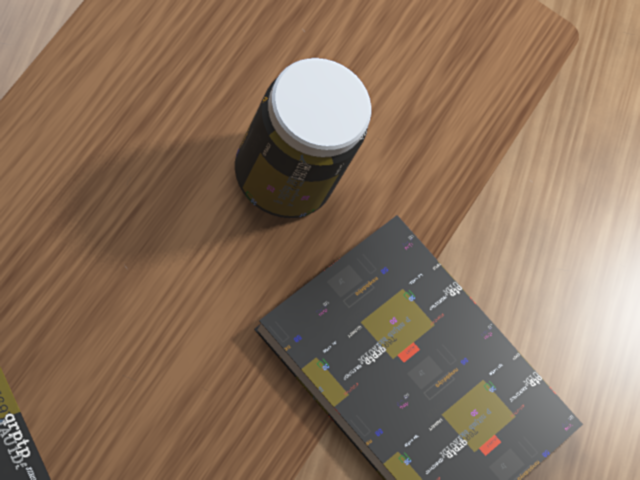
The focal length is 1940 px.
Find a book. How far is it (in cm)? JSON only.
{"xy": [415, 367], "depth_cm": 136.3}
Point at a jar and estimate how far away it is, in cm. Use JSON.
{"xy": [302, 138], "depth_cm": 130.1}
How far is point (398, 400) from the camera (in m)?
1.350
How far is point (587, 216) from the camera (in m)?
1.469
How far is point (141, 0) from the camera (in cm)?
144.7
